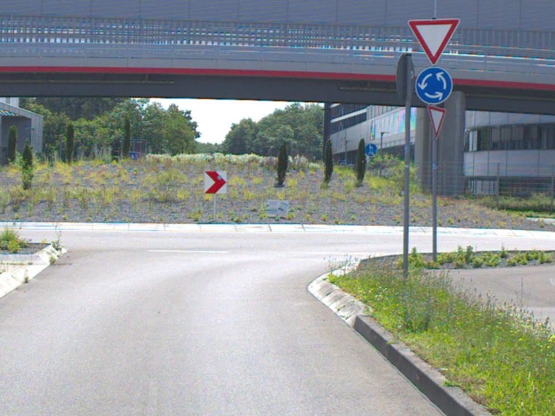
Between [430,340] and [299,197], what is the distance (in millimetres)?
29520

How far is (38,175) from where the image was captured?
55.3 metres

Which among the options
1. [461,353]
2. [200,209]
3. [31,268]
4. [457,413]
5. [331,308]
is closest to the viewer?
[457,413]

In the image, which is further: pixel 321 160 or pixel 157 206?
pixel 321 160

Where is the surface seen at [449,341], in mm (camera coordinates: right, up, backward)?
(1359, -1046, -15389)

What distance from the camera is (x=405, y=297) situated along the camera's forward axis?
20005 mm

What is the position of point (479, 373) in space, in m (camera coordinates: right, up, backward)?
(1.37, -1.11, -13.18)

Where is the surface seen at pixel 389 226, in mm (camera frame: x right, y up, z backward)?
(2502, -412, -43470)

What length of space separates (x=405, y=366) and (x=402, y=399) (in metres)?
1.94

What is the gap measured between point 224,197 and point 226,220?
5.15m

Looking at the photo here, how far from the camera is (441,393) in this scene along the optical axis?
43.1ft

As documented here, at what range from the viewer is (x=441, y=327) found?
54.3 ft

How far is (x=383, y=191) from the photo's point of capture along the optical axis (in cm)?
5143

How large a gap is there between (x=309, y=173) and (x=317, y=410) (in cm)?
4316

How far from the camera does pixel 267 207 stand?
45962 millimetres

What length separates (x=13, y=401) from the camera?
12.7m

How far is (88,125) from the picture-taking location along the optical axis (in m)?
61.6

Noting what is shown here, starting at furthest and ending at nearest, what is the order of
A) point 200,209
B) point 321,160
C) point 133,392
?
point 321,160 → point 200,209 → point 133,392

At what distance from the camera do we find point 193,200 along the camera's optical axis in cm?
4684

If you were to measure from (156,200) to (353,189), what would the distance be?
6.14 m

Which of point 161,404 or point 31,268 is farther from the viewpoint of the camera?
point 31,268

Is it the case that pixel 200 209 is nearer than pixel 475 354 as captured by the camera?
No

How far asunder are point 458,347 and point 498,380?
1905 millimetres
